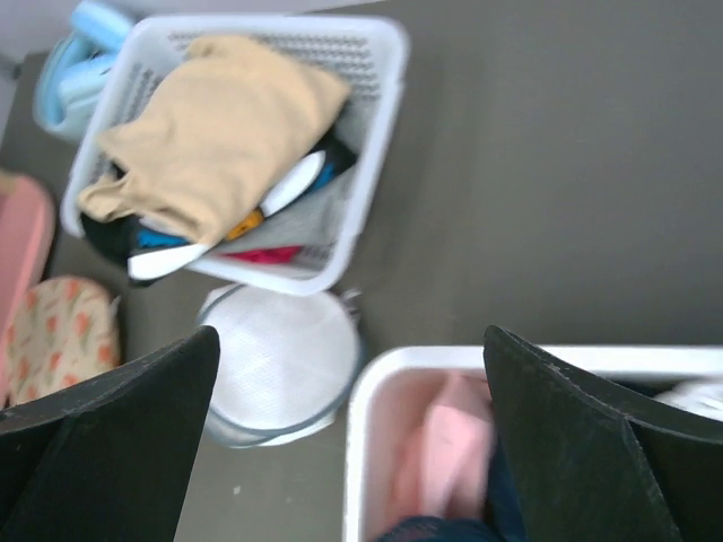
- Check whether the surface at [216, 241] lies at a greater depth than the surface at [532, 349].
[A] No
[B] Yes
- [B] Yes
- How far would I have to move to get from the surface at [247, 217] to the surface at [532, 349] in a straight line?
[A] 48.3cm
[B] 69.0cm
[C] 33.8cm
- [C] 33.8cm
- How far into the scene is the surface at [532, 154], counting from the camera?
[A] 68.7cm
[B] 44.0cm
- [B] 44.0cm
